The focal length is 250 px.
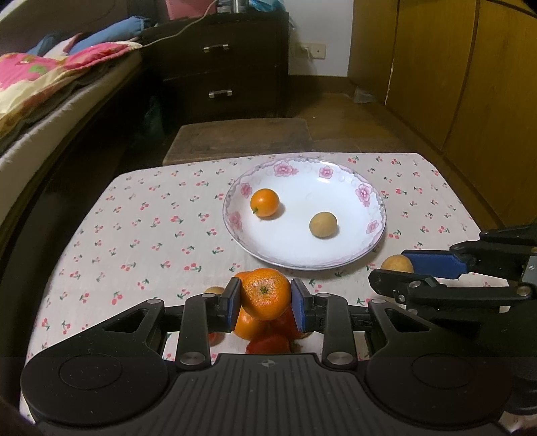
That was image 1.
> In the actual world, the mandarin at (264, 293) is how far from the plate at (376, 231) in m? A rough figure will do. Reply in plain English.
Straight-line distance, the mandarin at (264, 293) to the plate at (376, 231): 0.16 m.
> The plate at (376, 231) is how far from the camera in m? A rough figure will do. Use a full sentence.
The estimated depth of the plate at (376, 231) from the camera is 0.25 m.
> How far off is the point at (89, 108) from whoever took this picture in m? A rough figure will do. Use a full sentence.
In camera coordinates, the point at (89, 108) has a depth of 0.41 m.
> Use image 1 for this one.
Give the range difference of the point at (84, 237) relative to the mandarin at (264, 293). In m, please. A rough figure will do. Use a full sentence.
The depth of the point at (84, 237) exceeds that of the mandarin at (264, 293) by 0.15 m.
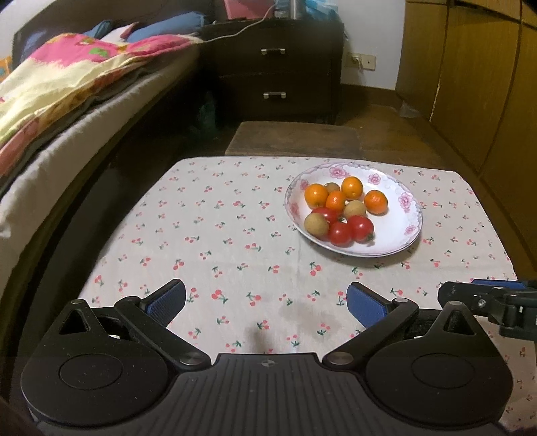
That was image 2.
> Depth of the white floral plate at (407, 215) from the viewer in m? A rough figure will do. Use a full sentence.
The picture puts the white floral plate at (407, 215) at a depth of 0.31 m.
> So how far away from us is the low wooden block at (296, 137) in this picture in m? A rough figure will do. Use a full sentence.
The camera's distance to the low wooden block at (296, 137) comes out to 0.51 m.
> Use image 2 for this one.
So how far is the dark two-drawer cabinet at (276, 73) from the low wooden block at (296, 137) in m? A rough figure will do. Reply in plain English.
Straight-line distance, the dark two-drawer cabinet at (276, 73) to the low wooden block at (296, 137): 0.57 m.
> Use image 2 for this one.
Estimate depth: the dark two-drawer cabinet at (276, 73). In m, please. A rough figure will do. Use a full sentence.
Seen from the camera, the dark two-drawer cabinet at (276, 73) lies at a depth of 0.88 m.
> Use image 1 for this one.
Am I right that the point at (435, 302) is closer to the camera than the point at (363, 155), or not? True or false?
True
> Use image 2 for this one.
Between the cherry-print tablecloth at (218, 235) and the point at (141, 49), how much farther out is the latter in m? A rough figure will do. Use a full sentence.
The depth of the point at (141, 49) exceeds that of the cherry-print tablecloth at (218, 235) by 0.14 m.
